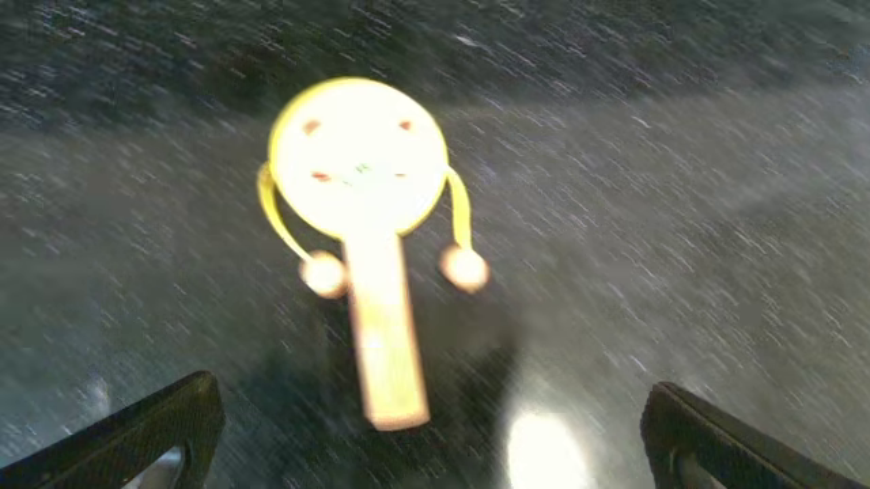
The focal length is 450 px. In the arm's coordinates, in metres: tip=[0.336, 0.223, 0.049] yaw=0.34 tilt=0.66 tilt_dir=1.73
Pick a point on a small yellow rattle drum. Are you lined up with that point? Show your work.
Small yellow rattle drum: at (358, 170)
Where the gripper would land if lowered straight down: (422, 372)
Gap right in the picture ≈ -0.020 m
Gap up in the picture ≈ 0.056 m
Picture right, in the arm's axes = (cos(yaw), sin(yaw)) = (cos(0.34), sin(0.34)) = (0.943, 0.333)
Picture up, in the arm's axes = (-sin(yaw), cos(yaw)) = (-0.333, 0.943)
Move = gap right × picture right + gap up × picture up = -0.020 × (0.943, 0.333) + 0.056 × (-0.333, 0.943) = (-0.038, 0.046) m
Goal = tip + move = (0.336, 0.223) + (-0.038, 0.046) = (0.298, 0.269) m
Distance to move = √((-0.038)² + 0.046²) = 0.060 m
Lined up (within 0.02 m)? 0.060 ≥ 0.02, so no
